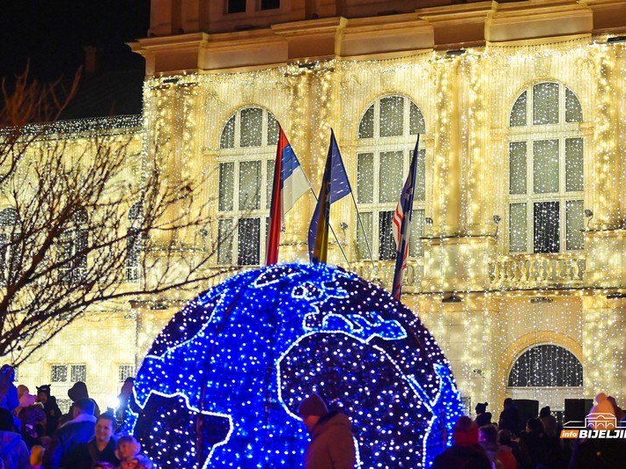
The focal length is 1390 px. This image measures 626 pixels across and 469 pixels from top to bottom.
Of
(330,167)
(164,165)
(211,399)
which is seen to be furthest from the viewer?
(164,165)

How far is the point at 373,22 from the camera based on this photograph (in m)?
29.9

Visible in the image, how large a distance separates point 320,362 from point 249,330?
740 millimetres

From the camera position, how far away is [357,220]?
30.0 meters

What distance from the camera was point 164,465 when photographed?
1164 cm

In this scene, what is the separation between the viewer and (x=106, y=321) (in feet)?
111

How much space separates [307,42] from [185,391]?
64.2ft

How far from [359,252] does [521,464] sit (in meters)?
15.4

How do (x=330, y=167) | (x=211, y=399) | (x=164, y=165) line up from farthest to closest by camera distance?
1. (x=164, y=165)
2. (x=330, y=167)
3. (x=211, y=399)

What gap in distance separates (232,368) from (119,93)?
2797cm

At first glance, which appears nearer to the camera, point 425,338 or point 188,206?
point 425,338

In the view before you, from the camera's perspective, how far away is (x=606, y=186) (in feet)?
90.0

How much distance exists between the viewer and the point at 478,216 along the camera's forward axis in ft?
93.4

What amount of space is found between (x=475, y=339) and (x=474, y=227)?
2.28 meters

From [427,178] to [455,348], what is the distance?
3.76 m

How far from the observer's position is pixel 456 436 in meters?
10.4

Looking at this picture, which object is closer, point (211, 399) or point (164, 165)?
point (211, 399)

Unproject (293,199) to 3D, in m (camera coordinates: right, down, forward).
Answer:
(-0.38, -0.69, 27.33)

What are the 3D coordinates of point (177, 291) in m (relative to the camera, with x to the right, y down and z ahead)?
(-3.02, 1.27, 30.94)

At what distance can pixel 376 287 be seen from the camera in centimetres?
1186

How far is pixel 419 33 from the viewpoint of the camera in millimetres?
29657

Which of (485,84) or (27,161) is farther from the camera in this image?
(27,161)

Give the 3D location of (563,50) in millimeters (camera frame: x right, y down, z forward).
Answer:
(5134, -3765, 28420)
